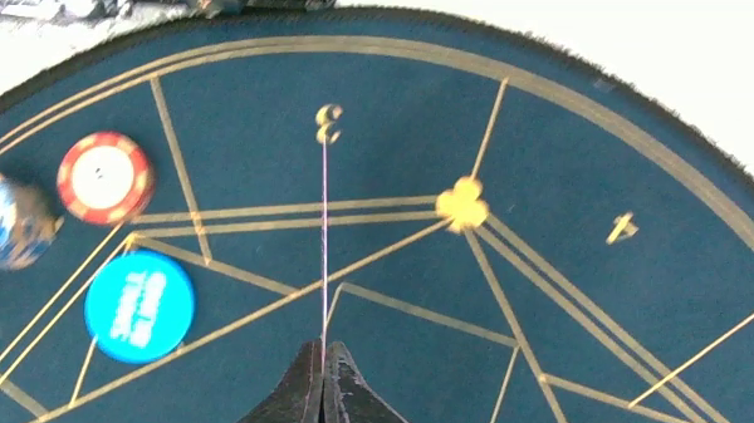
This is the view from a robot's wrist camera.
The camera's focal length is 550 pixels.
[request] Confirm or deny: the blue small-blind disc is wider than 8cm. Reply YES or NO.
[reply] NO
[request] what depth is the blue small-blind disc at
Report lengths in cm.
[reply] 25.2
